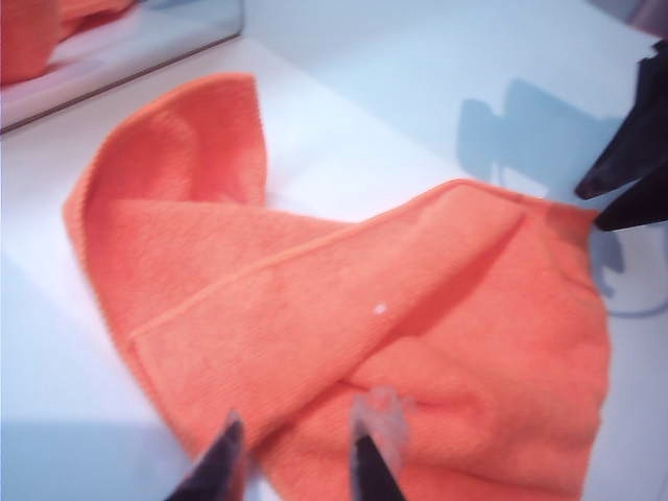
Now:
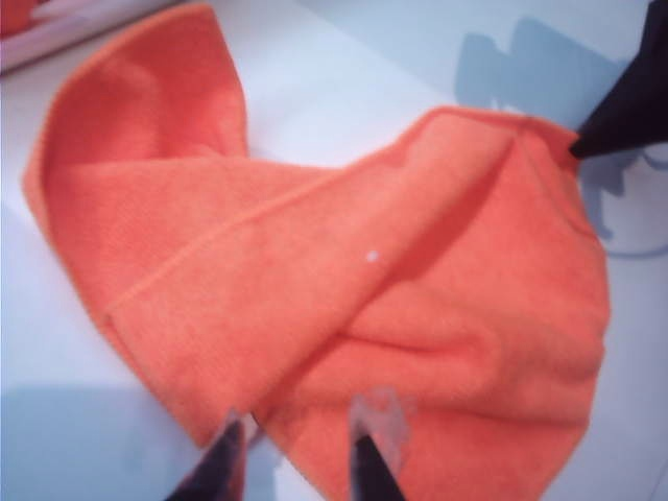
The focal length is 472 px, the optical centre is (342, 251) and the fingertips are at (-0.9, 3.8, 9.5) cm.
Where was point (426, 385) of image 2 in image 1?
[422, 441]
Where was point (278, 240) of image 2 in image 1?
[294, 286]
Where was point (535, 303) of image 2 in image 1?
[536, 369]
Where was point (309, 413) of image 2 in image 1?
[307, 459]
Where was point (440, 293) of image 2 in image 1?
[443, 352]
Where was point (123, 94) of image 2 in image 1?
[167, 142]
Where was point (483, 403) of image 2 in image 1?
[477, 464]
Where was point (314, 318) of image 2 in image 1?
[321, 362]
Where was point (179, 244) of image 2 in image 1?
[202, 281]
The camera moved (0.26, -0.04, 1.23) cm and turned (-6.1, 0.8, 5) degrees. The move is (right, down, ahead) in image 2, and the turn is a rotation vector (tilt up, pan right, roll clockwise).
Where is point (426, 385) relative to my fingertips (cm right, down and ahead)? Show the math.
In image 1: (422, 441)
Lens distortion: small
With the camera's turn undone = (422, 441) rotated by (6.1, -0.8, -5) degrees = (426, 377)
Shift in y = 377 - 385 = -8 px, too small to triangulate
Estimated depth ≈ 18.0 cm
Right of the camera = (x - centre x) · depth / focal length = (426 - 342) · 18.0 / 472 = 3.2 cm
Down from the camera = (y - centre y) · depth / focal length = (385 - 251) · 18.0 / 472 = 5.1 cm
From the fingertips = (right, down, depth) - fingertips = (3.2, 5.1, 18.0) - (-0.9, 3.8, 9.5) = (4.1, 1.3, 8.5) cm
Is that point where the fingertips would close? no
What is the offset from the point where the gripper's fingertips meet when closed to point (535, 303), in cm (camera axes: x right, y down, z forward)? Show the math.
In image 1: (536, 369)
Lens distortion: small
With the camera's turn undone = (536, 369) rotated by (6.1, -0.8, -5) degrees = (532, 300)
Shift in x = 532 - 535 = -3 px, too small to triangulate
Estimated depth ≈ 23.9 cm
Right of the camera = (x - centre x) · depth / focal length = (535 - 342) · 23.9 / 472 = 9.8 cm
Down from the camera = (y - centre y) · depth / focal length = (303 - 251) · 23.9 / 472 = 2.6 cm
From the fingertips = (right, down, depth) - fingertips = (9.8, 2.6, 23.9) - (-0.9, 3.8, 9.5) = (10.7, -1.2, 14.4) cm
Is that point where the fingertips would close? no
